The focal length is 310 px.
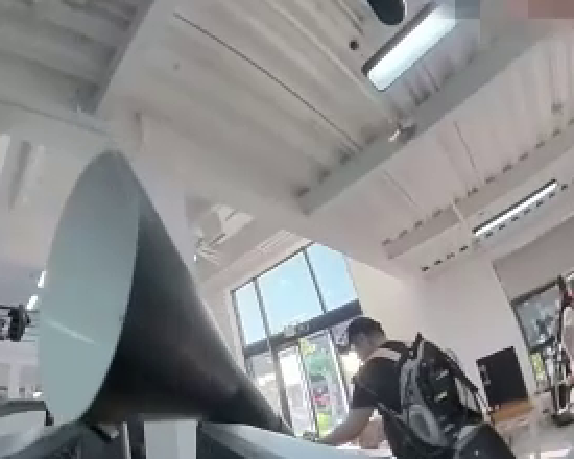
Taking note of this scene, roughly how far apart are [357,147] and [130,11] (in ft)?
6.11

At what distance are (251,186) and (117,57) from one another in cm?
130.1

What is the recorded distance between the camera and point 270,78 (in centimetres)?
185.7

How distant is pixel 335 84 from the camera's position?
204.8cm

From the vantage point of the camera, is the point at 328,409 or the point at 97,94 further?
the point at 328,409

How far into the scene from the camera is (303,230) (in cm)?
289.5

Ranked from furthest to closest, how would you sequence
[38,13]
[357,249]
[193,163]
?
[357,249]
[193,163]
[38,13]

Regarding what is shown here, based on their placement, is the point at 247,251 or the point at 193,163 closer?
the point at 193,163

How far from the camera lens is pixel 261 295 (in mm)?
8077

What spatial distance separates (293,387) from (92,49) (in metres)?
7.05

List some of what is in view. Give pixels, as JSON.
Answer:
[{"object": "cone", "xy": [134, 311]}]

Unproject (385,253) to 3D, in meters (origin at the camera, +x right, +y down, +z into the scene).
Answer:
(1.271, 0.288, 4.373)

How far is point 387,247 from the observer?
4.39 m

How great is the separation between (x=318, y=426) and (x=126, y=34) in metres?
7.05

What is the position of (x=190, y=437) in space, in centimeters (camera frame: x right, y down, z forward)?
(-27.0, 70.5, 90.5)

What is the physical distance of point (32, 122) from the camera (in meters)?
1.17

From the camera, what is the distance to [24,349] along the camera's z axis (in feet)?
14.00

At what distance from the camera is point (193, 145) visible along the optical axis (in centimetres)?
202.7
